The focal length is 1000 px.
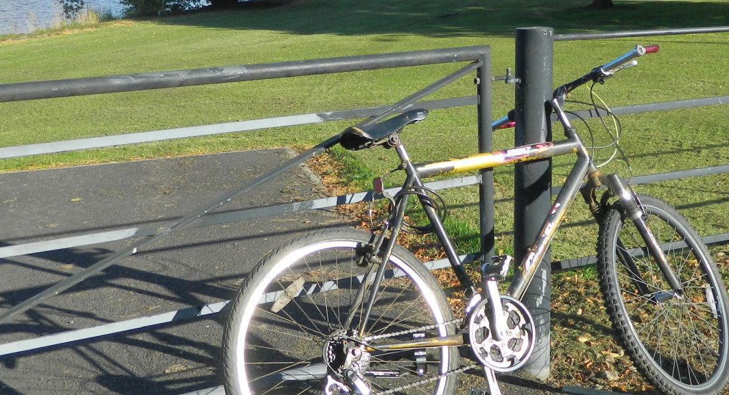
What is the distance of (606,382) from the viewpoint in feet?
13.9

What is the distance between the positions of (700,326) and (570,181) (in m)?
0.93

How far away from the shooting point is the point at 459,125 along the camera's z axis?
11.5 m

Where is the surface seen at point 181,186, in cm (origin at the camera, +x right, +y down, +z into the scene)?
(-152, -9, 840)

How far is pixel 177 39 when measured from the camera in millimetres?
28785

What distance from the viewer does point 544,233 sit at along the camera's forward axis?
12.7ft

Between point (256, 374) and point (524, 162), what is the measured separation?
1308 mm

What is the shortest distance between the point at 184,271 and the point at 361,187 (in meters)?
2.71

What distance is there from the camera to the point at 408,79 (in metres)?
16.6

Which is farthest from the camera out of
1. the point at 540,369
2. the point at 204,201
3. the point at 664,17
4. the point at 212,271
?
the point at 664,17

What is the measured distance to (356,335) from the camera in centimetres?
344

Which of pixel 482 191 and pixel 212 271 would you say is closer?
pixel 482 191

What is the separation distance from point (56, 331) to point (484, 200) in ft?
7.67

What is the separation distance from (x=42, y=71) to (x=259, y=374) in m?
18.9

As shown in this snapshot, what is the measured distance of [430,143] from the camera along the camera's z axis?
1042cm

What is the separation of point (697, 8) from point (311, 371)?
27.8 m

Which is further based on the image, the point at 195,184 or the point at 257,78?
the point at 195,184

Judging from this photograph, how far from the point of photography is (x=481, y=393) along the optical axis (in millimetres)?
3974

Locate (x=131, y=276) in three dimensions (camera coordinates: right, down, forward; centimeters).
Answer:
(-133, 44, 583)

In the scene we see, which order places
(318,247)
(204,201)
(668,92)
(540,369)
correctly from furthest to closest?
1. (668,92)
2. (204,201)
3. (540,369)
4. (318,247)

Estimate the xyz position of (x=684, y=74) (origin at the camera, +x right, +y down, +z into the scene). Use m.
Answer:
(4.98, -1.91, 15.29)

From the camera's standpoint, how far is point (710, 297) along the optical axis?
4094 mm

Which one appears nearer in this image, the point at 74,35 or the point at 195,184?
the point at 195,184
